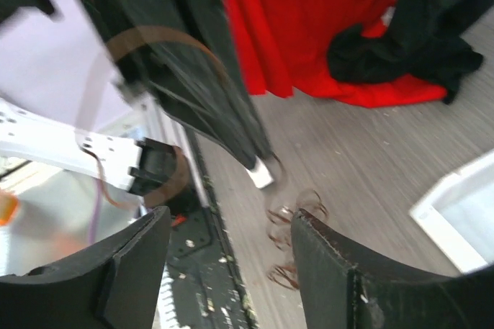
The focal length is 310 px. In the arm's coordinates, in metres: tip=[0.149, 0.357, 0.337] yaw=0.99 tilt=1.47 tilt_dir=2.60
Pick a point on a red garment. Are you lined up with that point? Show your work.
Red garment: at (284, 29)
Going straight down, the gripper lands at: (317, 320)
Offset right in the picture ≈ 0.030 m (as if seen from straight overhead; perspective puts the point's pixel left of the landing spot)
Offset up in the picture ≈ 0.343 m
Picture right, in the arm's axes = (cos(yaw), sin(yaw)) = (cos(0.99), sin(0.99)) = (0.549, 0.836)
Picture up, in the arm's axes = (-sin(yaw), cos(yaw)) = (-0.836, 0.549)
Move = offset right × picture right + offset up × picture up = 0.030 × (0.549, 0.836) + 0.343 × (-0.836, 0.549) = (-0.270, 0.213) m
Target = tip + move = (0.149, 0.357) + (-0.270, 0.213) = (-0.121, 0.570) m
Length of the move = √((-0.270)² + 0.213²) = 0.344 m
Lined up (within 0.02 m)? 0.344 ≥ 0.02, so no
